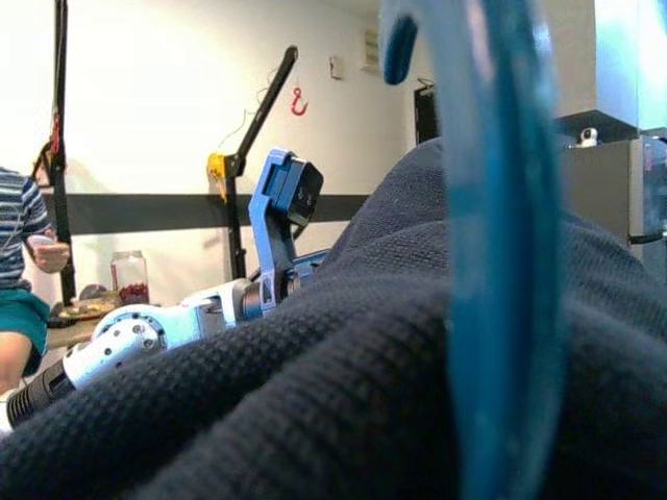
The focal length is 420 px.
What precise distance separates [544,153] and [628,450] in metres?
0.046

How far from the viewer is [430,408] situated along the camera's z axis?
61 mm

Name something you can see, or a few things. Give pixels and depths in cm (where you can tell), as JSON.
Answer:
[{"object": "person", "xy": [21, 271]}, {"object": "hook", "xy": [500, 240], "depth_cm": 6.2}]

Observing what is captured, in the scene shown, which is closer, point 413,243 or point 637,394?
point 637,394

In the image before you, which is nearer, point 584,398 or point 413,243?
point 584,398

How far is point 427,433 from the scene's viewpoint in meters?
0.061

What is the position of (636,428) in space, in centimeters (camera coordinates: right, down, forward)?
(4.5, 2.7, 6.0)

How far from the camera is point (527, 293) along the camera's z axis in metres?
0.061

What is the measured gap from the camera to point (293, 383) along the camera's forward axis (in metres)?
0.062

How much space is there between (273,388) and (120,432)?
2.8 cm

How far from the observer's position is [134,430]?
68mm

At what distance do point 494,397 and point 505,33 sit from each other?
0.054 m

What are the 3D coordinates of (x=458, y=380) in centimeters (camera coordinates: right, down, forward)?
(2.0, 2.2, 6.5)

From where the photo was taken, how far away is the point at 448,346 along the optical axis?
0.216ft

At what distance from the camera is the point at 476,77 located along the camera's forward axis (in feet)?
0.205

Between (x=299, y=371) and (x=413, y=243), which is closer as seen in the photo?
(x=299, y=371)

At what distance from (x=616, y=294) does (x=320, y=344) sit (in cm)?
6.9

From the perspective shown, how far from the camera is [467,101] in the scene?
0.064 metres
